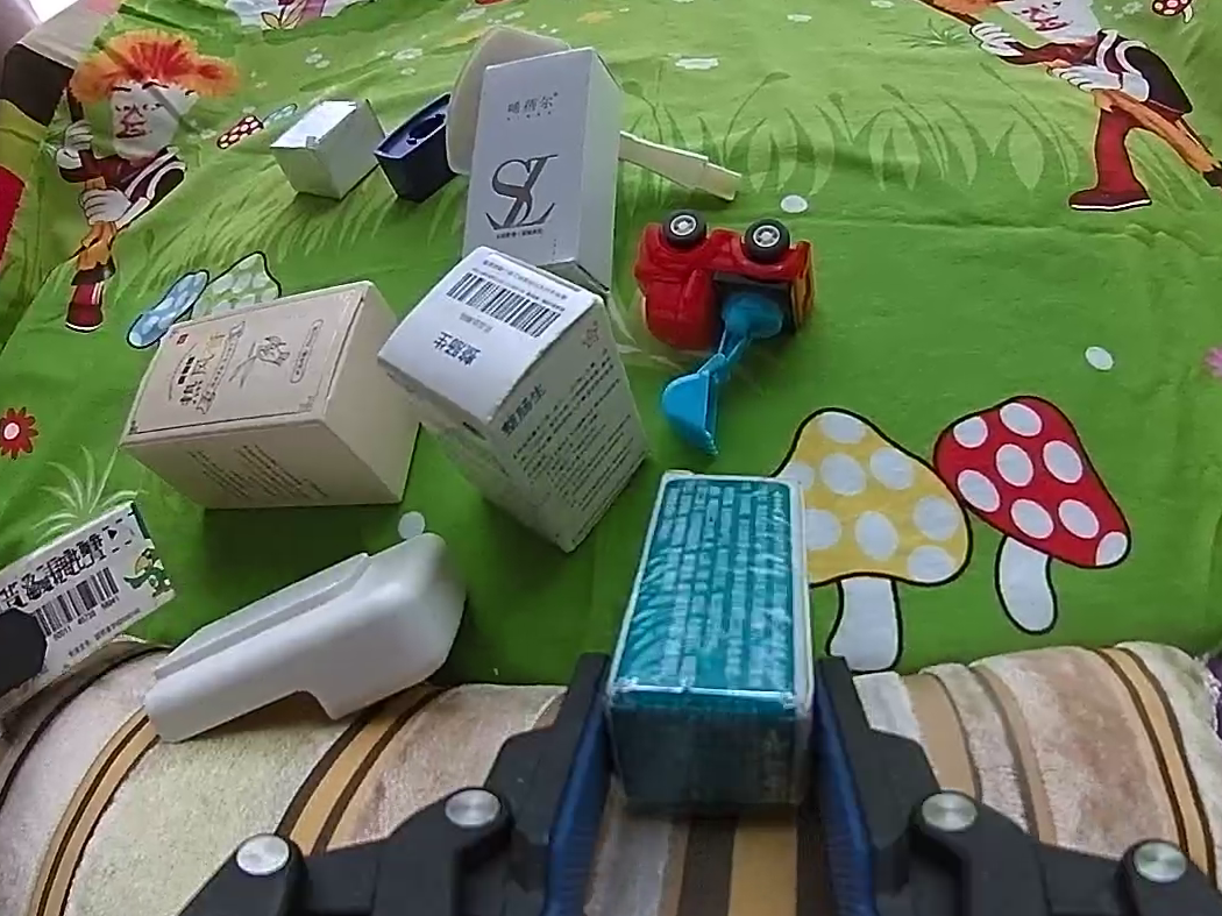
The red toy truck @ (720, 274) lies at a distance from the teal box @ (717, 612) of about 12.0 centimetres.
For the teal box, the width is 3.1 centimetres.
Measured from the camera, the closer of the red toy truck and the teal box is the teal box.
